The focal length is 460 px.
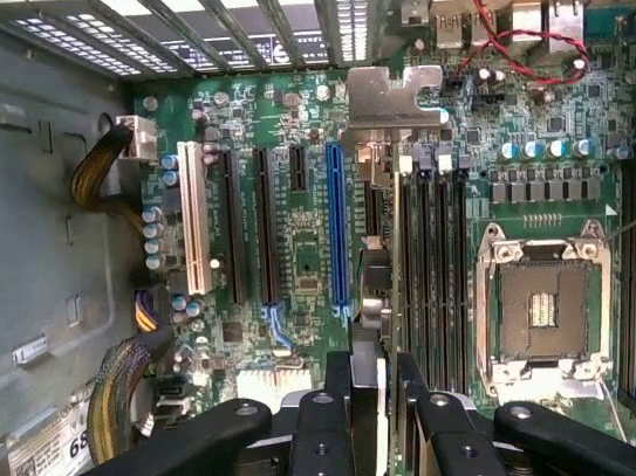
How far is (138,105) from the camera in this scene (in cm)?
27.1

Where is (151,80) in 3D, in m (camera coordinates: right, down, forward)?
(-0.096, -0.091, 0.268)

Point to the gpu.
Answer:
(374, 287)

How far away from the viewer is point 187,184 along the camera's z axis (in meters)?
0.259

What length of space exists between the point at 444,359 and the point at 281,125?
16.4cm

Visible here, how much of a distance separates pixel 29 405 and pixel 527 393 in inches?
9.72

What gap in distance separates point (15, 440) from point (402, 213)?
20.4 cm

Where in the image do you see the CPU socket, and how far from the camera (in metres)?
(544, 310), 0.258 metres

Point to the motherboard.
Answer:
(302,247)

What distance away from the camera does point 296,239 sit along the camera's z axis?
0.269 m

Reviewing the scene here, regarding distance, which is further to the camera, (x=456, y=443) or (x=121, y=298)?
(x=121, y=298)

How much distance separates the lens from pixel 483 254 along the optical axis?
0.846ft

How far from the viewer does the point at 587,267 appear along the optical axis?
9.91 inches

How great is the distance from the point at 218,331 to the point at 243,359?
0.074 feet

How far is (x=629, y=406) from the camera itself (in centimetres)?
25.3

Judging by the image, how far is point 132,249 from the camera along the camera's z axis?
0.903 ft

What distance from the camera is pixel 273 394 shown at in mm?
275

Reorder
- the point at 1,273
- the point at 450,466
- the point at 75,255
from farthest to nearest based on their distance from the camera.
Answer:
the point at 75,255 → the point at 1,273 → the point at 450,466

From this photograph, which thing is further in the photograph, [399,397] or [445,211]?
[445,211]

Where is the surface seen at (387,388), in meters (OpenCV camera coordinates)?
(0.020, 0.044, 0.133)
